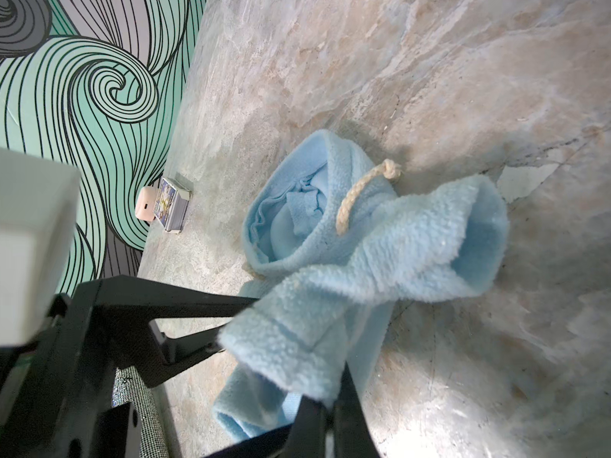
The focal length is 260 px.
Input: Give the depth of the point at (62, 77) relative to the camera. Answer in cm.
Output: roughly 45.3 centimeters
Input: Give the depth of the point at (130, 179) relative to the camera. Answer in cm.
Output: roughly 53.4 centimeters
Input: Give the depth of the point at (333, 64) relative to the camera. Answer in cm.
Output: roughly 20.3 centimeters
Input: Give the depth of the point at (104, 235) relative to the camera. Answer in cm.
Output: roughly 53.0 centimeters
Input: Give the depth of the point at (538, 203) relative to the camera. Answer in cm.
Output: roughly 9.6 centimeters
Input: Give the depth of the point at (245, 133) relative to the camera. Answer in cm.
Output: roughly 29.6 centimeters
